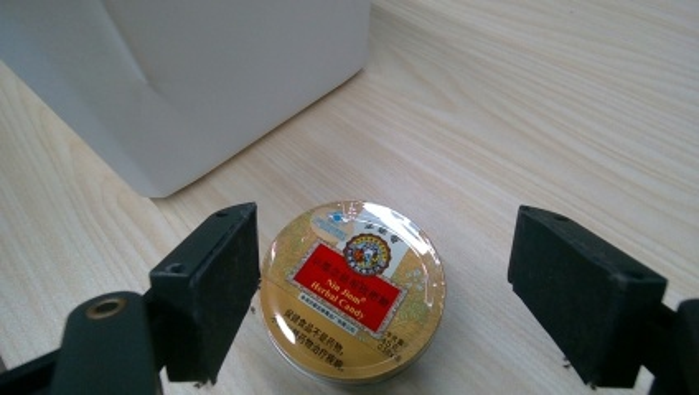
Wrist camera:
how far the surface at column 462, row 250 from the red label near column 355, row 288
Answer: ~6.3 cm
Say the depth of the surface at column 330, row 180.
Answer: ~19.3 cm
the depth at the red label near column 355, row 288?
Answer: ~13.3 cm
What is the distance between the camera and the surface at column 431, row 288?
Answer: ~13.3 cm
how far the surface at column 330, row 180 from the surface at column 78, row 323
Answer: ~14.2 cm
